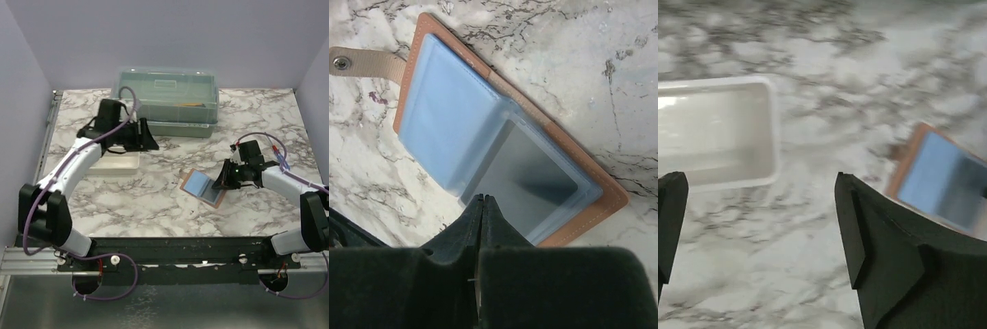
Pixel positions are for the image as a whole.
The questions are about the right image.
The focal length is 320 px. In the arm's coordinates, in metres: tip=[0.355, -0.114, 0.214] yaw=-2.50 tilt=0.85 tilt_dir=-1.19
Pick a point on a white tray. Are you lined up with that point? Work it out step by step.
White tray: at (674, 136)
Going straight down, the gripper lands at: (714, 145)
Gap right in the picture ≈ -0.041 m
Gap up in the picture ≈ 0.011 m
Picture right, in the arm's axes = (cos(yaw), sin(yaw)) = (cos(-2.50), sin(-2.50)) = (-0.801, -0.598)
Picture up, in the arm's axes = (-sin(yaw), cos(yaw)) = (0.598, -0.801)
Move = gap right × picture right + gap up × picture up = -0.041 × (-0.801, -0.598) + 0.011 × (0.598, -0.801) = (0.039, 0.016) m
Target = tip + move = (0.355, -0.114) + (0.039, 0.016) = (0.394, -0.098) m
Length of the move = √(0.039² + 0.016²) = 0.042 m
Lined up (within 0.02 m)? 0.042 ≥ 0.02, so no
